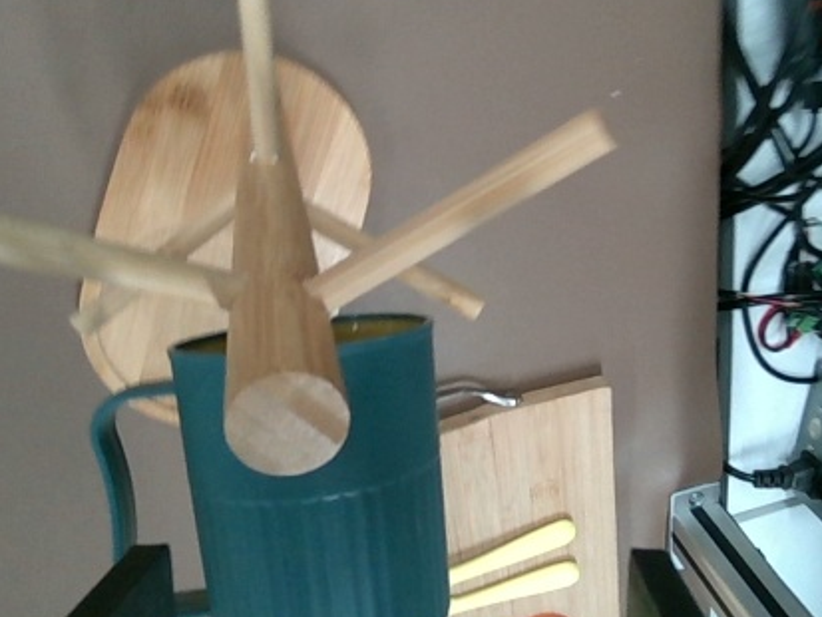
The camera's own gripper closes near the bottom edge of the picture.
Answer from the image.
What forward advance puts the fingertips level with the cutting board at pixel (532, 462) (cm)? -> Roughly 35.1 cm ahead of the tips.
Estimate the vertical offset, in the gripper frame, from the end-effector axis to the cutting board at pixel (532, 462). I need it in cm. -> Shift 7.8 cm down.
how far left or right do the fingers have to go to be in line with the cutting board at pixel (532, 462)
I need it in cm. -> That's 6.6 cm right.
